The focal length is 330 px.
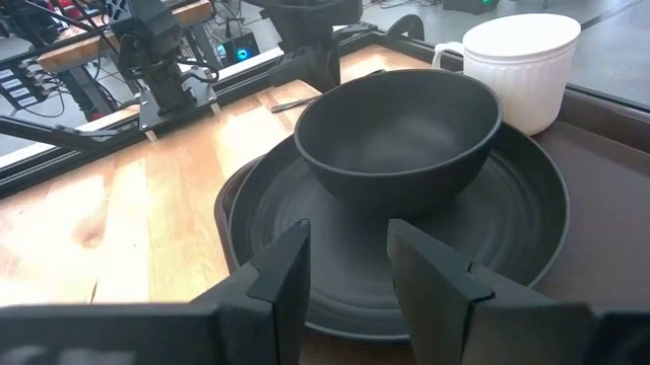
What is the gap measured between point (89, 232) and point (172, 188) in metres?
0.099

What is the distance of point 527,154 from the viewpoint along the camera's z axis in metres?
0.256

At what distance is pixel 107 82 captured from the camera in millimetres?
1560

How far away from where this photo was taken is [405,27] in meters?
0.553

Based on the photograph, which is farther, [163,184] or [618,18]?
[618,18]

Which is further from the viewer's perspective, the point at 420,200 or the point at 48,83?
the point at 48,83

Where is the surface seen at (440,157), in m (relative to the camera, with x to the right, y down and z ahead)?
(0.095, -0.021, 0.271)

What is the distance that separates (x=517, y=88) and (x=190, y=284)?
12.59 inches

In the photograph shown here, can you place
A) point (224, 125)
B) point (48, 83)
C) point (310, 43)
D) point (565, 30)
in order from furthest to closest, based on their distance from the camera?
point (48, 83) → point (224, 125) → point (310, 43) → point (565, 30)

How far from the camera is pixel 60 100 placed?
1.621 meters

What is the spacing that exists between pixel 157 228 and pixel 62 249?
0.114 m

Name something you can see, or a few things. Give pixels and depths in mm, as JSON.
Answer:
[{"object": "black bowl", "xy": [400, 132], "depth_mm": 297}]

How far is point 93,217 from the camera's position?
38.8cm

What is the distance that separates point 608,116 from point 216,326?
0.367 m

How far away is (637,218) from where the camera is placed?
227 mm

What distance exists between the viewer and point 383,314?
206 millimetres

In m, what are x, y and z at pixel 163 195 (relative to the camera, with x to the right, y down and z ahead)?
(-0.193, 0.015, 0.391)

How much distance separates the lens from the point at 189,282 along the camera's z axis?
27.9cm
